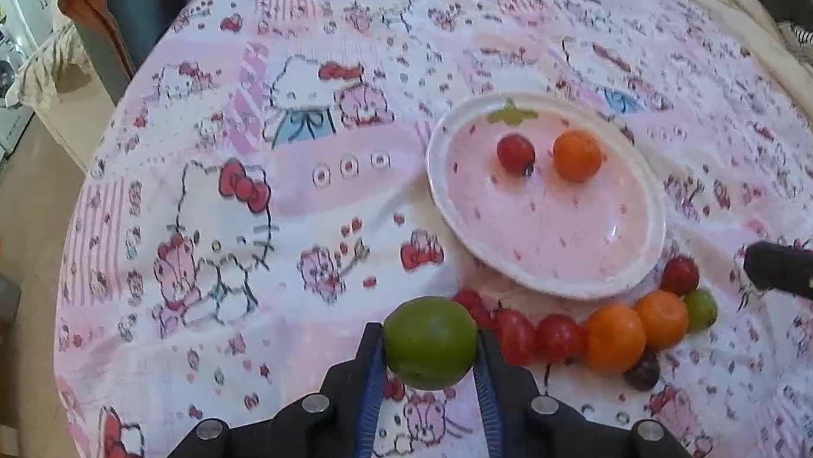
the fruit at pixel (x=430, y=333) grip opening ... 2.9 centimeters.
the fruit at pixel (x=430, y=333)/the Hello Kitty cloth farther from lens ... The Hello Kitty cloth.
